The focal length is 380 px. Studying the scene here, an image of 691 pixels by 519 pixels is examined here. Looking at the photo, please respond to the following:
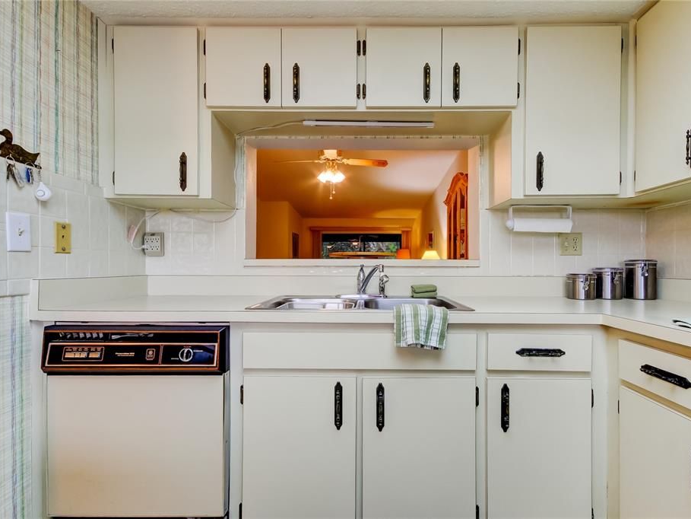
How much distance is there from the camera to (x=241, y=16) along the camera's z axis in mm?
1540

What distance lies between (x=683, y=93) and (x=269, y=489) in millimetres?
1985

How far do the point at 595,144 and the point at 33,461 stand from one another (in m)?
2.42

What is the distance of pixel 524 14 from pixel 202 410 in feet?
6.34

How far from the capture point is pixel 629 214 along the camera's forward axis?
1872 millimetres

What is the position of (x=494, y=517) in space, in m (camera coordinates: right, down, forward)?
(0.52, 0.90, 1.31)

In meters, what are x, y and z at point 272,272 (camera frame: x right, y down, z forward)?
(-0.37, 0.07, 1.94)

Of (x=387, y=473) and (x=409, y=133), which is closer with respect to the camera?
(x=387, y=473)

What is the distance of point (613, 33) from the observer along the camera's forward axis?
60.4 inches

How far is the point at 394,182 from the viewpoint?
5419 mm

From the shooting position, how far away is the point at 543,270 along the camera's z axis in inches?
74.4

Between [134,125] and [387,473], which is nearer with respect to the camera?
[387,473]

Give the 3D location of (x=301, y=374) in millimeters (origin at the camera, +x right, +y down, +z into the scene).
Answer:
(-153, 404, 1327)

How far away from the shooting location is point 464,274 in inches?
75.1

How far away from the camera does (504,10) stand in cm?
147

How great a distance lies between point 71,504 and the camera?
1316 mm

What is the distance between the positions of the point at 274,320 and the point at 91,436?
0.73m

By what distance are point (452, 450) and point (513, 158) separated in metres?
1.18

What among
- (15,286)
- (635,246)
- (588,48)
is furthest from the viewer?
(635,246)

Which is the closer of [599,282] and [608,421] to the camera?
[608,421]

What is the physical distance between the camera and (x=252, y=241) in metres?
2.06

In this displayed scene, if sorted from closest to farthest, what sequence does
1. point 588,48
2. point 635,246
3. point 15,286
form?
point 15,286 < point 588,48 < point 635,246

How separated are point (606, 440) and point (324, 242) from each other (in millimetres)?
7759
